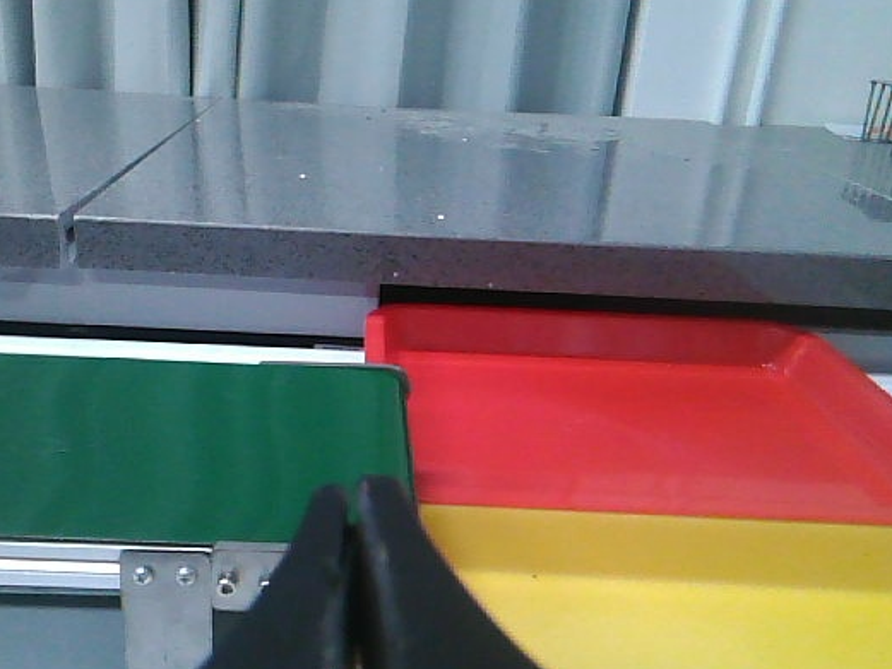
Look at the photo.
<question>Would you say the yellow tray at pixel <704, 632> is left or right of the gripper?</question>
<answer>For the yellow tray at pixel <704, 632>, it's right.</answer>
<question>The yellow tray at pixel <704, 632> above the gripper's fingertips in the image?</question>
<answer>No.</answer>
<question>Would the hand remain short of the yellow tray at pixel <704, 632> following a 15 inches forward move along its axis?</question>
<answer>No</answer>
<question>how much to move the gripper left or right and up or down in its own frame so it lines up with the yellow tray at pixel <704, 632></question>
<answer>It's 5.9 inches right and 7.3 inches down in the gripper's frame.</answer>
